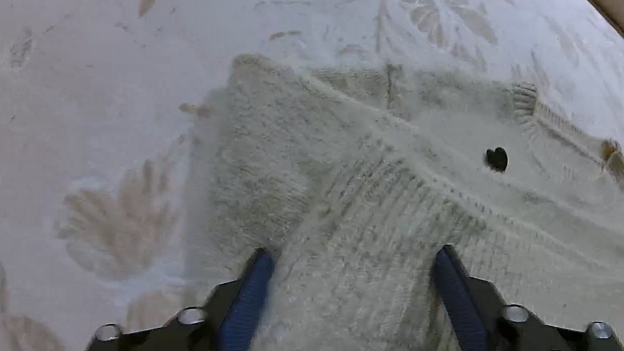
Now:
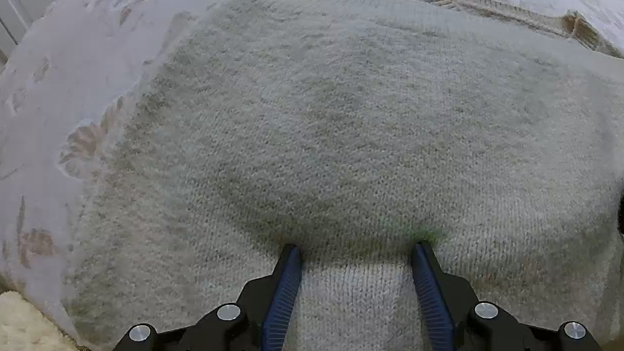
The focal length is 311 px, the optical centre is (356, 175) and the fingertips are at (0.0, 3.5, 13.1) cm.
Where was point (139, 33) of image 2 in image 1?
[171, 44]
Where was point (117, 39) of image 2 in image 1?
[137, 41]
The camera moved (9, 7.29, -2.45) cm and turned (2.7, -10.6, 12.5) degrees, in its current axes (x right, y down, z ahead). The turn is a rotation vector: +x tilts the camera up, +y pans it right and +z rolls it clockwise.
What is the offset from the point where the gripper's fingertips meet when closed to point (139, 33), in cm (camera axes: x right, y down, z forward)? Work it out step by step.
In image 1: (171, 44)
Lens distortion: too large to triangulate
Estimated depth ~ 19.4 cm
Right of the camera ~ -18.4 cm
Down from the camera ~ -12.1 cm
Offset = (right, down, depth) - fingertips = (-18.4, -12.1, 19.4) - (0.0, 3.5, 13.1) = (-18.4, -15.6, 6.3) cm
Is that point where the fingertips would close? no
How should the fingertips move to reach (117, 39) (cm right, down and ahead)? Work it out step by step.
In image 1: (137, 41)
Lens distortion: too large to triangulate
Estimated depth ~ 19.0 cm
Right of the camera ~ -20.8 cm
Down from the camera ~ -11.9 cm
Offset = (right, down, depth) - fingertips = (-20.8, -11.9, 19.0) - (0.0, 3.5, 13.1) = (-20.8, -15.4, 5.9) cm
Is that point where the fingertips would close? no
